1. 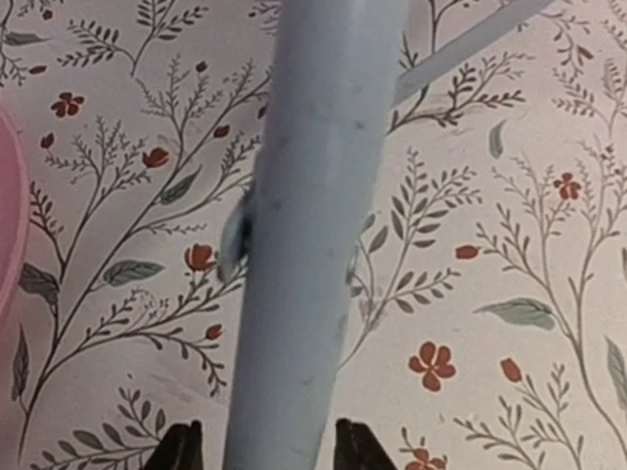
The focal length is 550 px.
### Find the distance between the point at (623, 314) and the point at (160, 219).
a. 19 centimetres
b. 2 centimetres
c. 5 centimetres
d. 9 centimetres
a

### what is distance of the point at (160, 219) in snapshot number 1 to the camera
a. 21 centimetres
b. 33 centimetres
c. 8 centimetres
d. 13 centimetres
a

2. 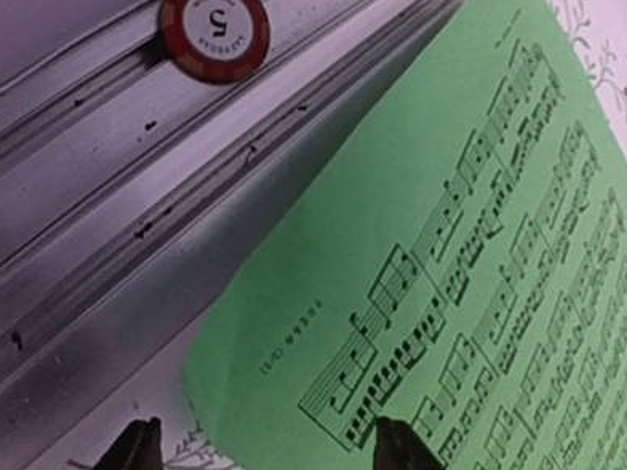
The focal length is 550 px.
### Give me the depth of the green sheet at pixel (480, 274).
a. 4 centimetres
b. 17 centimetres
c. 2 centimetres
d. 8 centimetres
b

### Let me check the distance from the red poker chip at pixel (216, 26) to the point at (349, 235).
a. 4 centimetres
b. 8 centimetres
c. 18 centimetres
b

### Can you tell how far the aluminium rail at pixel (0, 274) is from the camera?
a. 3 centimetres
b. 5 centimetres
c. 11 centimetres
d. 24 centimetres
c

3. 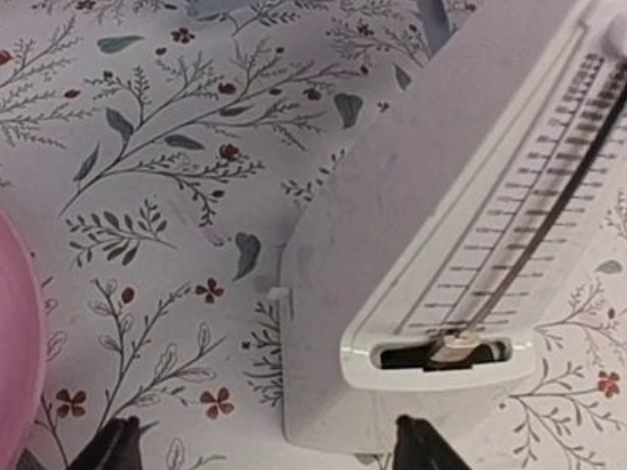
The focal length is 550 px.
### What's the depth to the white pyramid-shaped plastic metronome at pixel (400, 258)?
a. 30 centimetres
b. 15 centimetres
b

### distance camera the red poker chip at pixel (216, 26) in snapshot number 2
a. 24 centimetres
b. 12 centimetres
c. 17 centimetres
c

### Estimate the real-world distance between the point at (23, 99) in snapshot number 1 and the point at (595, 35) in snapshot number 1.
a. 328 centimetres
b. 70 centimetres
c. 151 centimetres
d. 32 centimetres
d

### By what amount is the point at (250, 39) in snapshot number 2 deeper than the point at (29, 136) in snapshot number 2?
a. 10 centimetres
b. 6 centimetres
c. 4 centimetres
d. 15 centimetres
c

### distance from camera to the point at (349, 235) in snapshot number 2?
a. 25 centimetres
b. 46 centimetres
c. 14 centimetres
c

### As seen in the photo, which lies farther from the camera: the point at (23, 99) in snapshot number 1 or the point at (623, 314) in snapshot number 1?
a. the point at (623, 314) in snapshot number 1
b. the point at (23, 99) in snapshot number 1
b

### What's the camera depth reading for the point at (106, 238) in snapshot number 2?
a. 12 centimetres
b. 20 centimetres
a

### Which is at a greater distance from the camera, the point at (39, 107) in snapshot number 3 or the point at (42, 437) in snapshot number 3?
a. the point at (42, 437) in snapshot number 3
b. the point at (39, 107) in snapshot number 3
b

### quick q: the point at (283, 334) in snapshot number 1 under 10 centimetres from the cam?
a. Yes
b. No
a

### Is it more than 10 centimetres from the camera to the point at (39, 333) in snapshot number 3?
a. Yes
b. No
a

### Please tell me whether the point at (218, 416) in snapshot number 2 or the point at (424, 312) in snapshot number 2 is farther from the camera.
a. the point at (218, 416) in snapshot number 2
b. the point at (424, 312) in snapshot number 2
b

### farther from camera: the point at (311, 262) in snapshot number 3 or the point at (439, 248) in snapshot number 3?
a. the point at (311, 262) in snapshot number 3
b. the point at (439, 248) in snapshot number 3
a

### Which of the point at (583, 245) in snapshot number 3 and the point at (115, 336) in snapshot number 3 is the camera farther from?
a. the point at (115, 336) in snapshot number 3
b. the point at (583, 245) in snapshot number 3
a

